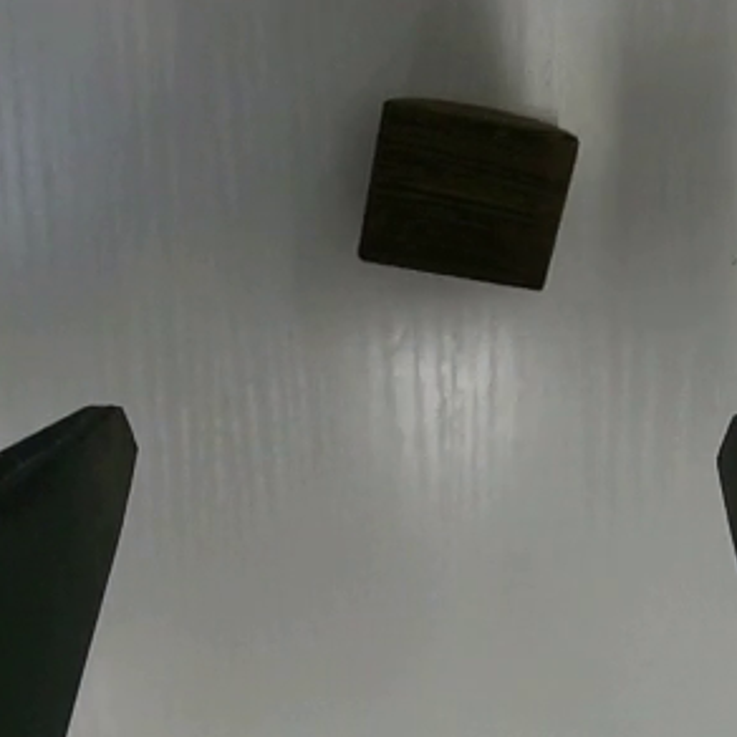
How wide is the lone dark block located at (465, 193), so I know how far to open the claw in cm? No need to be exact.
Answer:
3 centimeters
